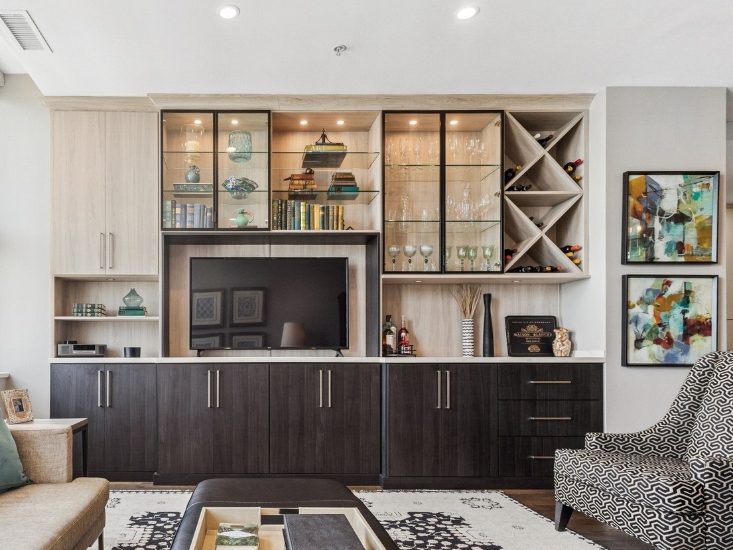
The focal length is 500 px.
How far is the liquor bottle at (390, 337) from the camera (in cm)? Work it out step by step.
Endpoints: (388, 314), (389, 355)
Actual span ~ 31.2 cm
Span in the image = sqrt((389 - 388)**2 + (355 - 314)**2) = 41 px
Distance = focal length * actual span / span in the image = 500 * 31.2 / 41 = 380.5 cm
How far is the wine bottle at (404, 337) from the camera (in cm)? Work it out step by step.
Endpoints: (404, 315), (405, 355)
Actual span ~ 30.5 cm
Span in the image = sqrt((405 - 404)**2 + (355 - 315)**2) = 40 px
Distance = focal length * actual span / span in the image = 500 * 30.5 / 40 = 381.2 cm
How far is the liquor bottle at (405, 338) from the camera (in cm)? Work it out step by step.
Endpoints: (403, 315), (405, 355)
Actual span ~ 30.5 cm
Span in the image = sqrt((405 - 403)**2 + (355 - 315)**2) = 40 px
Distance = focal length * actual span / span in the image = 500 * 30.5 / 40 = 381.2 cm
